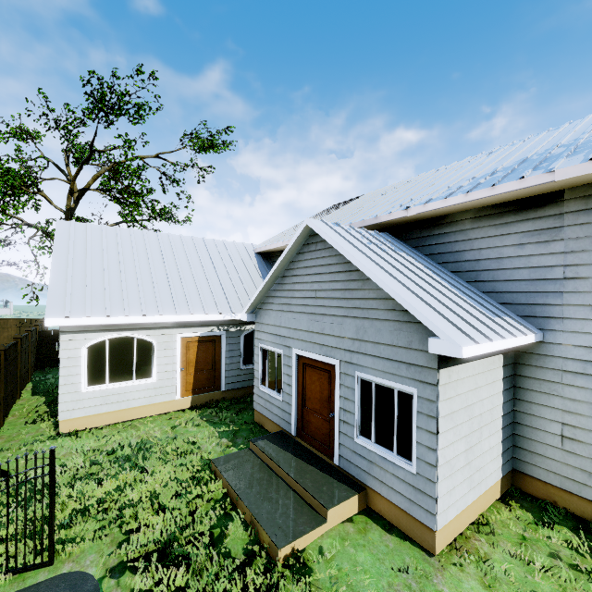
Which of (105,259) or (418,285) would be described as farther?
(105,259)

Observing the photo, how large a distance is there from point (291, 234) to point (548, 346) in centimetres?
994

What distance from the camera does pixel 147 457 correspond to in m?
7.24

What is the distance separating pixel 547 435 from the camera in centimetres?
583

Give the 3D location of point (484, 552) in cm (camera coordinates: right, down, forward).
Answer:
(300, 409, 472)

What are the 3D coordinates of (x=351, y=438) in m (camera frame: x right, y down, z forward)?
(1.12, 2.91, 6.02)

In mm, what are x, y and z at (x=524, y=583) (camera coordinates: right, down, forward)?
(3253, 4097, 4223)

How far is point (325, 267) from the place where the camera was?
6.75 meters

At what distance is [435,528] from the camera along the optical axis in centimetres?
457

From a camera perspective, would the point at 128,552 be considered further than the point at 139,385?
No

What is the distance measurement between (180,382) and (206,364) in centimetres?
104

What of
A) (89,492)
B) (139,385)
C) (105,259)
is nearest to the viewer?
(89,492)

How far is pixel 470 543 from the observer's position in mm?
4895

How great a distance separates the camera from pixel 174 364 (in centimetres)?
1011

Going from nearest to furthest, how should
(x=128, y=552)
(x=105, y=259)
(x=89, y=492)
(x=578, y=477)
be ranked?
(x=128, y=552) < (x=578, y=477) < (x=89, y=492) < (x=105, y=259)

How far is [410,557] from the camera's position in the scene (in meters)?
4.62

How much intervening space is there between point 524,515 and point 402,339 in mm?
4190

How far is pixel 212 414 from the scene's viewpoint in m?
9.98

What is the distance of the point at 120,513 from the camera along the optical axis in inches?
214

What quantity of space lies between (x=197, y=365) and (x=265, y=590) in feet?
24.1

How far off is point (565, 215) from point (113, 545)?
10.1 meters

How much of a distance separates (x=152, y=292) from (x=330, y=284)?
6.54m

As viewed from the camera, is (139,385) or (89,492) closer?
(89,492)
